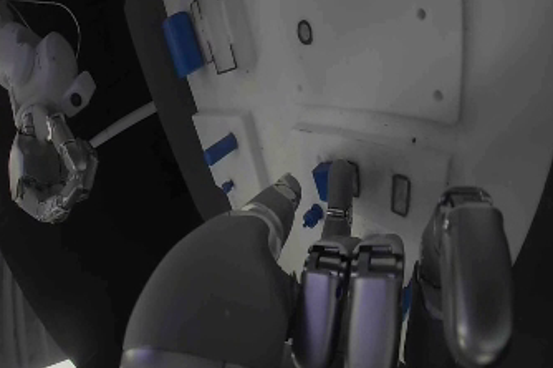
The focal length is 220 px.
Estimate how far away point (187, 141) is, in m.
0.43
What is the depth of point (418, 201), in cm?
11.7
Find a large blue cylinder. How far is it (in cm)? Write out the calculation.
Pixel: (181, 37)
Opposite edges: (173, 15), (192, 72)
Size in the image = √((192 - 173)² + (72 - 15)²) = 60 px
Physical size ≈ 5.8 cm
Depth = focal length × physical size / size in the image = 220 × 5.8 / 60 = 21.3 cm
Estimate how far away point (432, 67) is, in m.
0.08
